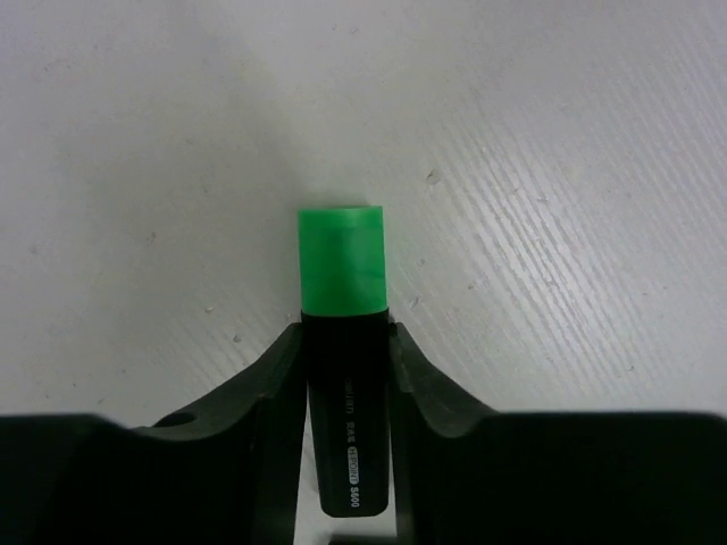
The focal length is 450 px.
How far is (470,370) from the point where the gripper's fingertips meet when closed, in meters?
0.043

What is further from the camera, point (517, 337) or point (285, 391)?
point (517, 337)

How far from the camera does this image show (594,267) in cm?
14.5

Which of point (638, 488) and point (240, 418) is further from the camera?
point (240, 418)

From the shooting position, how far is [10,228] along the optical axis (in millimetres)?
145

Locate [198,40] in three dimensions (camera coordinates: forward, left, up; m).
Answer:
(0.134, 0.051, 0.071)

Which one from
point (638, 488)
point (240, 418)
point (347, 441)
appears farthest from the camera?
point (347, 441)

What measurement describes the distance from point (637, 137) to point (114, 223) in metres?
0.168

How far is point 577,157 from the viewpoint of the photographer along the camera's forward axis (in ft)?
0.455

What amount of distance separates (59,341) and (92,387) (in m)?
0.019

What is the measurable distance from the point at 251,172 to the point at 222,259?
30mm

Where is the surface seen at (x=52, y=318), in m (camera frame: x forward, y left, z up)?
(0.150, 0.106, -0.014)

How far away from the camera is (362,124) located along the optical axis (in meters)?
0.138

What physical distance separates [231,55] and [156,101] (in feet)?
0.090

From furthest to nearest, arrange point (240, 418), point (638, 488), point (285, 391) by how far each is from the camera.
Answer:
point (285, 391), point (240, 418), point (638, 488)

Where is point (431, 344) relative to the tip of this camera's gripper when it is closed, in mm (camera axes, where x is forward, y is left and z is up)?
(1, -27, -4)

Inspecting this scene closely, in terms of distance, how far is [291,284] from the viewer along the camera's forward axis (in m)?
0.147

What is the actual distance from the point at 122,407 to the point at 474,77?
0.524 ft

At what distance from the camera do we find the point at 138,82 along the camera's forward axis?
5.39 inches

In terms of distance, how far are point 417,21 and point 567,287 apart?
0.313 ft

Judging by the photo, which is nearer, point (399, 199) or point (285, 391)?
point (285, 391)

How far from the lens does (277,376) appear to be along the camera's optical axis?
97 mm

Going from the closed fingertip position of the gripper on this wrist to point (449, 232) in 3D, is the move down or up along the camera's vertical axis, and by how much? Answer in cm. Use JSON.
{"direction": "up", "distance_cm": 3.3}

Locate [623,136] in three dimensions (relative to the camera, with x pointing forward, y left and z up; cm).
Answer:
(13.7, -8.0, 4.3)

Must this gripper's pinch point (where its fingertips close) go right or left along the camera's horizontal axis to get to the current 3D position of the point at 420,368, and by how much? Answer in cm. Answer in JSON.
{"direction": "right", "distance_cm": 1.8}

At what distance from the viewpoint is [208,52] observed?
135 mm

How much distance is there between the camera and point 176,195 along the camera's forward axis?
0.143m
